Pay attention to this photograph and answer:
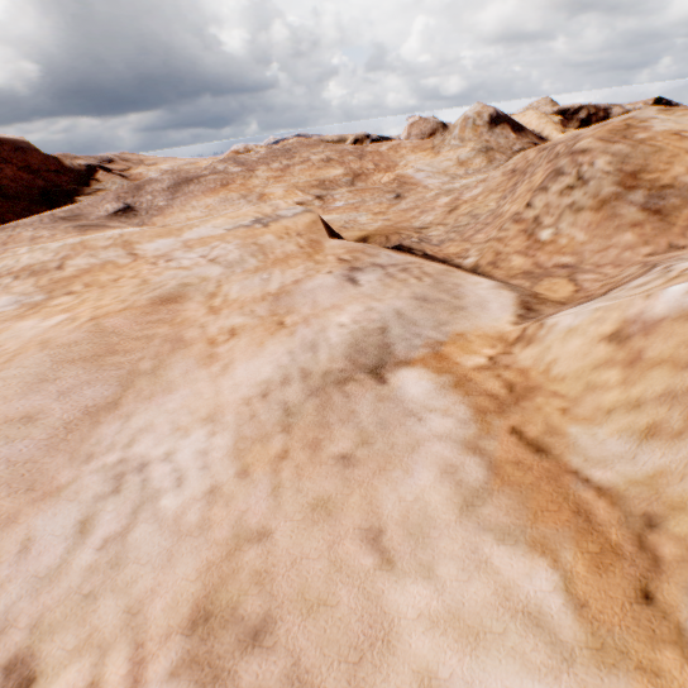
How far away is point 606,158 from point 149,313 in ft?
21.5

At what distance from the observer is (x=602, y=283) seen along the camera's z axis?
4.31 m

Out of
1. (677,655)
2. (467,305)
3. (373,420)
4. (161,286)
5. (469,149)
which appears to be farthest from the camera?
(469,149)

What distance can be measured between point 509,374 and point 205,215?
13.8m

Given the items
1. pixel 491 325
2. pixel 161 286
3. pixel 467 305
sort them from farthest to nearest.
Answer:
pixel 161 286 → pixel 467 305 → pixel 491 325

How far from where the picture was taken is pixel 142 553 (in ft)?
7.79

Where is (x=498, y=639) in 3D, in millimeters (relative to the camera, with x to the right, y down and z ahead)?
(679, 1278, 1806)

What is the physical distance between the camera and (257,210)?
835cm

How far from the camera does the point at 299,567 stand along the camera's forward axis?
2.13 metres

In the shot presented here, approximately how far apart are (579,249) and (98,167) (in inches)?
1549

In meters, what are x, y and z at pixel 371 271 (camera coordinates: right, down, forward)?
(0.37, -0.99, 5.34)

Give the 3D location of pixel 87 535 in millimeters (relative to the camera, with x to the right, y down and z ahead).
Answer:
(-1492, 1111, 2530)

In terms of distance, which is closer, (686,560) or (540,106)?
(686,560)

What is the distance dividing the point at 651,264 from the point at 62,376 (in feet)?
19.0

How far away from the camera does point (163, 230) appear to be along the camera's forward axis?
27.4 ft

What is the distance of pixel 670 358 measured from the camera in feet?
8.02

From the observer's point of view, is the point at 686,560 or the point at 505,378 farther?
the point at 505,378

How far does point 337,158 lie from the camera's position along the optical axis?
2153cm

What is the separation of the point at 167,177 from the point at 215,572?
19.2 m

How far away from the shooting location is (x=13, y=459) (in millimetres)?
3118

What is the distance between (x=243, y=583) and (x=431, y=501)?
3.50ft

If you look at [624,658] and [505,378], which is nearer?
[624,658]

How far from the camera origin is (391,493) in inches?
96.1
